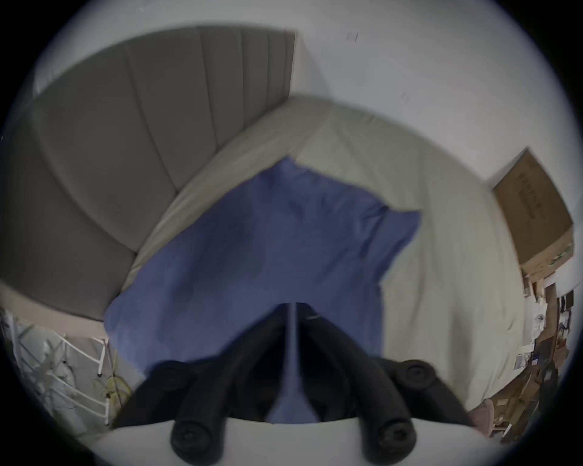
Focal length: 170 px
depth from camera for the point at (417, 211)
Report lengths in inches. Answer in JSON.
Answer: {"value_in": 13.2}
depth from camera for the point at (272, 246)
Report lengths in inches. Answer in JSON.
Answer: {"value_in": 10.7}
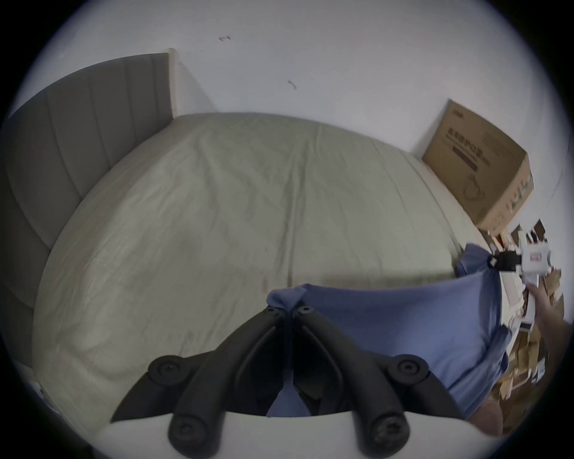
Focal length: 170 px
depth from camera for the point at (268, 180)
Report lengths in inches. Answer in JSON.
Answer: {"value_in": 13.1}
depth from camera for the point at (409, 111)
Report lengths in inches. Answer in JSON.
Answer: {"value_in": 24.9}
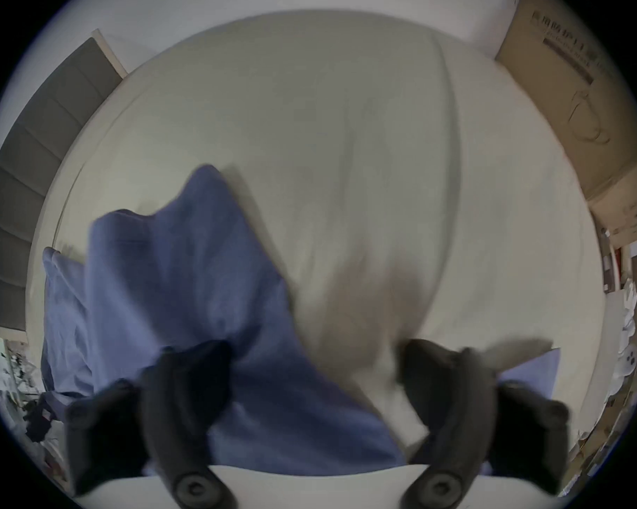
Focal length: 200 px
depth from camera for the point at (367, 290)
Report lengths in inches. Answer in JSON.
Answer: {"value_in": 3.5}
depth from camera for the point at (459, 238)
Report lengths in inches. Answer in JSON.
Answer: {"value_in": 3.6}
